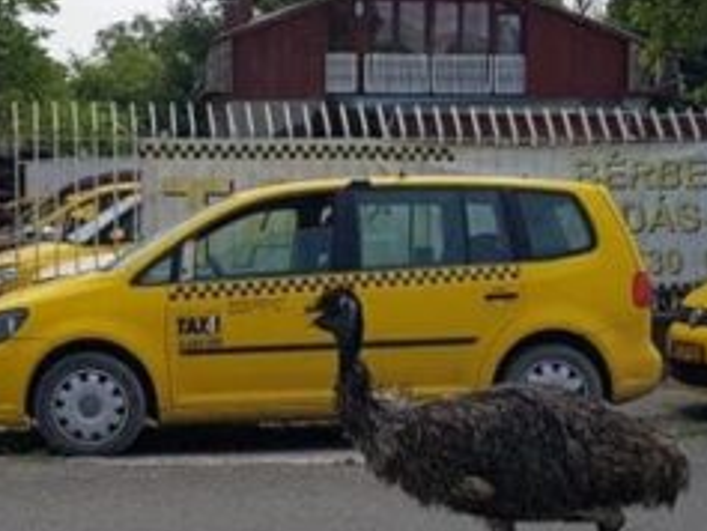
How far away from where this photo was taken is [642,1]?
21.6m

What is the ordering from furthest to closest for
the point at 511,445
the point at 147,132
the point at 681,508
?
the point at 147,132 → the point at 681,508 → the point at 511,445

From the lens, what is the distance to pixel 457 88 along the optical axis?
49895 mm

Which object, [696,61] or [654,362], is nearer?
[654,362]

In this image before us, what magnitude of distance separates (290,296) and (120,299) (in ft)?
3.22

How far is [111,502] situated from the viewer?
8617 mm

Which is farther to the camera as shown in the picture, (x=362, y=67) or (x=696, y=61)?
(x=362, y=67)

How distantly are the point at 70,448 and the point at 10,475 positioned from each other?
2.38 ft

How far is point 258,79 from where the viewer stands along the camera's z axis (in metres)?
50.3

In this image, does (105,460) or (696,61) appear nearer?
(105,460)

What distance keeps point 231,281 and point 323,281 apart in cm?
54

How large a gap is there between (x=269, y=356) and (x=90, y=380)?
103cm

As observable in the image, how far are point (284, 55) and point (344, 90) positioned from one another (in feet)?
6.77

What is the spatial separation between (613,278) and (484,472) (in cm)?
544

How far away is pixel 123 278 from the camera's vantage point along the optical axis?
33.1ft

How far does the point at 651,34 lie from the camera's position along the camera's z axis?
20459mm

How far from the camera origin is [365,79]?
163ft

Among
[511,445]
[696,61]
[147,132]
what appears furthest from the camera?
[696,61]

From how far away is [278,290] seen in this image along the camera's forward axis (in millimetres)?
10240

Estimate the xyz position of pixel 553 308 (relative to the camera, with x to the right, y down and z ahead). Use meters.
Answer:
(1.18, 0.26, 10.54)

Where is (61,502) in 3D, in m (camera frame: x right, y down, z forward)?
(-1.43, 1.16, 8.60)

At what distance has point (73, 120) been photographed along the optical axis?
13665 millimetres

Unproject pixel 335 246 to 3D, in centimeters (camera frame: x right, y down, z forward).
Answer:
(-11, -11, 1044)
